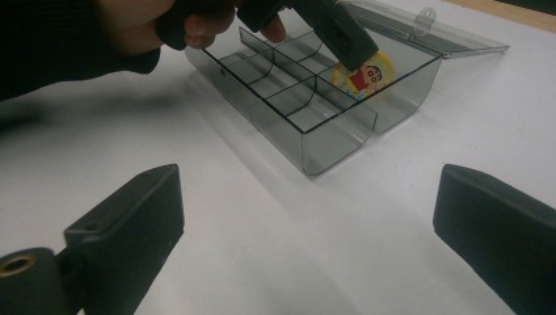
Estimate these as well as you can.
The range from the camera to the box at x=341, y=154 is 18.8 cm.
The image puts point x=104, y=17 at a depth of 19.1 cm.
A straight line from point x=83, y=176 to the box at x=341, y=154 would be 18.0 cm long.
The distance between the lens and point x=547, y=201 is 16.2 cm.
Looking through the camera, point x=138, y=197 is about 7.0 cm away.
Of point x=222, y=125 and point x=138, y=268, the shallower in depth is point x=138, y=268.
Point x=104, y=17 and point x=138, y=268 are 19.2 cm apart.
